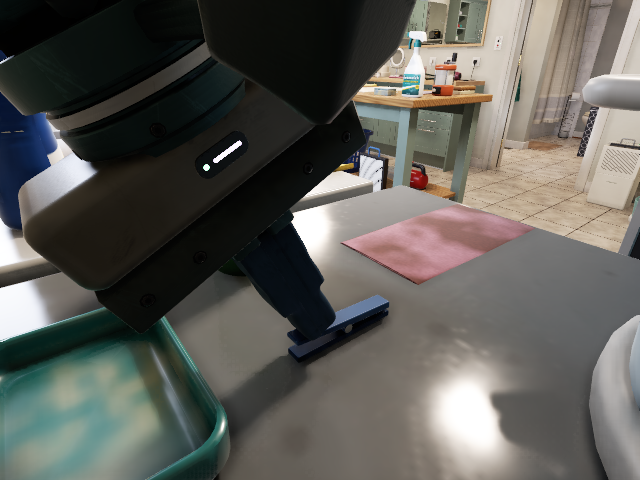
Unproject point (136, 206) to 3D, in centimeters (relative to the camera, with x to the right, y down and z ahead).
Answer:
(-5.2, -0.9, 10.5)

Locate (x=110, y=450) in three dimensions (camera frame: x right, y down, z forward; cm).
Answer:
(-8.6, 8.6, 15.3)

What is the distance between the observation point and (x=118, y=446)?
0.507 ft

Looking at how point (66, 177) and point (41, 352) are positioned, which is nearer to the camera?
point (66, 177)

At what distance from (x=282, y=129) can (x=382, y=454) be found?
0.137 m

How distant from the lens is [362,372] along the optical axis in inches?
7.82

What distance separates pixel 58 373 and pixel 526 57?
18.517ft

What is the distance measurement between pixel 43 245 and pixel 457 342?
0.206 metres

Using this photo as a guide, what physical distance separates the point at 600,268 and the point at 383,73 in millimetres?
4445

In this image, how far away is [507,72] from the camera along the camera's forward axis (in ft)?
11.634

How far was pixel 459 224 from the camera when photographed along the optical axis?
381 mm

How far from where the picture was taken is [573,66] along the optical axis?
5.473 metres

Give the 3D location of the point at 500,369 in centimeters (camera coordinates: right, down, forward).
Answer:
(9.8, 7.0, 20.2)

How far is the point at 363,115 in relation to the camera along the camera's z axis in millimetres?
1924

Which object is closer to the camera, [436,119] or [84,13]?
[84,13]

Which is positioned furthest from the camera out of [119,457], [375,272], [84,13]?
[375,272]

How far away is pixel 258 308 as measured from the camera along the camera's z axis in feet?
0.817

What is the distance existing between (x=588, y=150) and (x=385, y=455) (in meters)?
3.875

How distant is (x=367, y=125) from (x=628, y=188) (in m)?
2.647

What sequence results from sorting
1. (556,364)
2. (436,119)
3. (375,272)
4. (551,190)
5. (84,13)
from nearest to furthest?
(84,13) < (556,364) < (375,272) < (551,190) < (436,119)

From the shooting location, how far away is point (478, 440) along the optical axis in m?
0.164

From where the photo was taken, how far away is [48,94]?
87mm

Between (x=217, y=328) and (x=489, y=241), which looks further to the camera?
(x=489, y=241)
